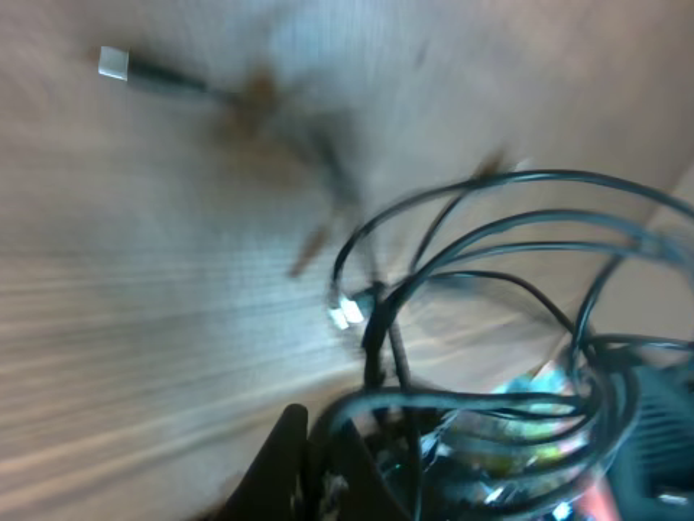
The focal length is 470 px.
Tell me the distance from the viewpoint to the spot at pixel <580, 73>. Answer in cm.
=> 31.6 centimetres
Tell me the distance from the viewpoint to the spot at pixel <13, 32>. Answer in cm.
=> 10.8 centimetres
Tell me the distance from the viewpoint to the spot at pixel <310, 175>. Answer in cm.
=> 20.3 centimetres
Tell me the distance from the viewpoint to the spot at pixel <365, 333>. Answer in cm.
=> 32.2 centimetres
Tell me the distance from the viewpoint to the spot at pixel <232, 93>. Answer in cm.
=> 15.6 centimetres
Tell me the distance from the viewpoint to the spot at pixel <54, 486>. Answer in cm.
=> 20.5 centimetres
